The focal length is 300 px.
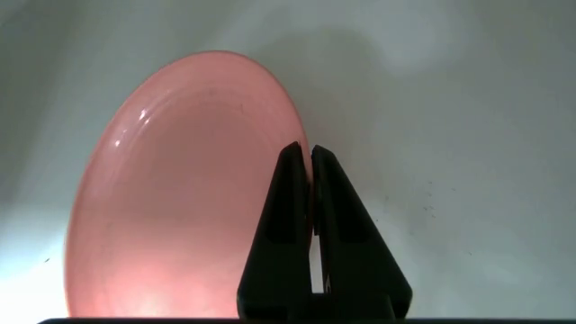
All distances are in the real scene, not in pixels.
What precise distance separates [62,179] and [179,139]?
11.8 centimetres

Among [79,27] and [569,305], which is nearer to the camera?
[569,305]

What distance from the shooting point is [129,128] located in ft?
0.590

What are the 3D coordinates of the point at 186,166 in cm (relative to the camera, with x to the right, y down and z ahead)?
(-5.5, 0.1, 16.3)

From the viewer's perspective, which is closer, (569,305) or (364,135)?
(569,305)

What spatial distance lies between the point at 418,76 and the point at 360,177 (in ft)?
0.248

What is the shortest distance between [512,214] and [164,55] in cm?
27.3

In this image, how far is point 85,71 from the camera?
27.7cm

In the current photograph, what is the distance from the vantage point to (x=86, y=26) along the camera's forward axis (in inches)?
12.45

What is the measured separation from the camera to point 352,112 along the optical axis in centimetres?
17.7

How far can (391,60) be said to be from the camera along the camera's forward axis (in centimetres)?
18.8

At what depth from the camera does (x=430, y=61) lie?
0.588 ft

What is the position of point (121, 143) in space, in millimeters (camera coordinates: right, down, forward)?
(-102, -13, 181)

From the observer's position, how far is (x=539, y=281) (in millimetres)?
114

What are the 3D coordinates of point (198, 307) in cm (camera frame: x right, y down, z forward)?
(-4.3, 7.0, 14.3)

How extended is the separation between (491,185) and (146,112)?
0.190 metres

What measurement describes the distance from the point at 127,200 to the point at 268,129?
0.334 ft

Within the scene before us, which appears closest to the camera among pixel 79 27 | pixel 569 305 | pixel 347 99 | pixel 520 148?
pixel 569 305

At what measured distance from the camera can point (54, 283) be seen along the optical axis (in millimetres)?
176

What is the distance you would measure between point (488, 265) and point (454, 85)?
100 mm

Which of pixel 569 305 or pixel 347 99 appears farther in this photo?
pixel 347 99

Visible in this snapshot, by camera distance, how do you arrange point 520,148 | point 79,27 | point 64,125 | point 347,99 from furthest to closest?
point 79,27 → point 64,125 → point 347,99 → point 520,148

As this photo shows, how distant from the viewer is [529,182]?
132mm
